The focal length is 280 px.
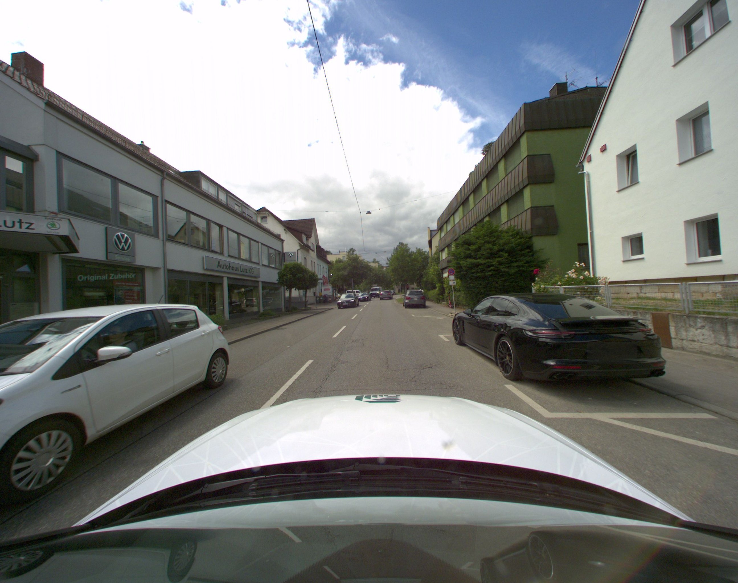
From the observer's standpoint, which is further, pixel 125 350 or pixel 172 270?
pixel 172 270

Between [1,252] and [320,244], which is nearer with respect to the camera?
[1,252]

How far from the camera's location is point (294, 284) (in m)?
22.4

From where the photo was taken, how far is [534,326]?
4103 millimetres

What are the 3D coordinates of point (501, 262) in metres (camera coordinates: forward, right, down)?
(14.61, 6.75, -1.44)

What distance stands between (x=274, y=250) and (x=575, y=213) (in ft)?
78.0

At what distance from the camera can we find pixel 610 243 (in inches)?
399

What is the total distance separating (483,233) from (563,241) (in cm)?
422

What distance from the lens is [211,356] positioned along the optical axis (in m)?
4.59

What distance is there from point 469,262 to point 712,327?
34.8 feet

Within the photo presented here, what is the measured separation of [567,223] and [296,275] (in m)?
18.4

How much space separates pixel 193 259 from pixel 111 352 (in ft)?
46.0

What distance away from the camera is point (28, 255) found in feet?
26.9

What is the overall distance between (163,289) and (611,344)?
1580 cm

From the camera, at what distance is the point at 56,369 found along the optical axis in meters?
2.51

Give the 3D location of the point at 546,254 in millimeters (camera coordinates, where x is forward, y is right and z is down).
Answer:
(14932, 9321, -1917)

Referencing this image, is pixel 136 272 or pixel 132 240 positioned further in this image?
pixel 136 272

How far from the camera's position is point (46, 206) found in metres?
8.42

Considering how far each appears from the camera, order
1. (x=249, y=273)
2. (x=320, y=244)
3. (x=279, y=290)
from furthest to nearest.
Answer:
(x=320, y=244)
(x=279, y=290)
(x=249, y=273)

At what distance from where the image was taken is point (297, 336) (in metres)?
9.85

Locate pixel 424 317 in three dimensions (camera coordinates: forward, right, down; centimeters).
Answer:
(1472, 269, 145)

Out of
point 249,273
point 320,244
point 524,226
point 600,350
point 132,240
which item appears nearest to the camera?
point 600,350

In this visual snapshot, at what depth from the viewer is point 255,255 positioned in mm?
23350
